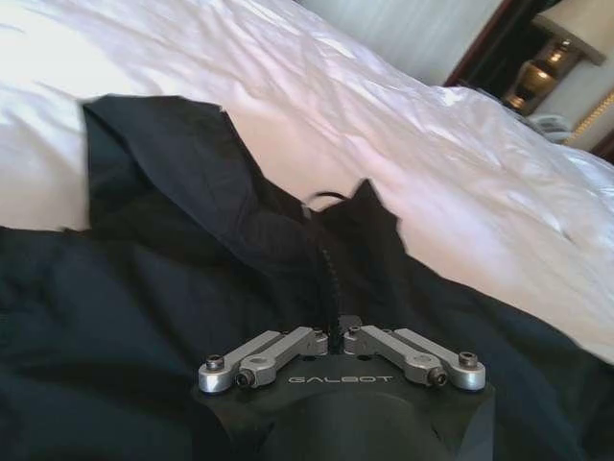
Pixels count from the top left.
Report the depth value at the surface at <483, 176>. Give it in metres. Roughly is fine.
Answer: 0.81
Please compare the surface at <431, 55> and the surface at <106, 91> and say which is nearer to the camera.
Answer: surface at <106, 91>
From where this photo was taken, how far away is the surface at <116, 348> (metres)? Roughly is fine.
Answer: 0.19
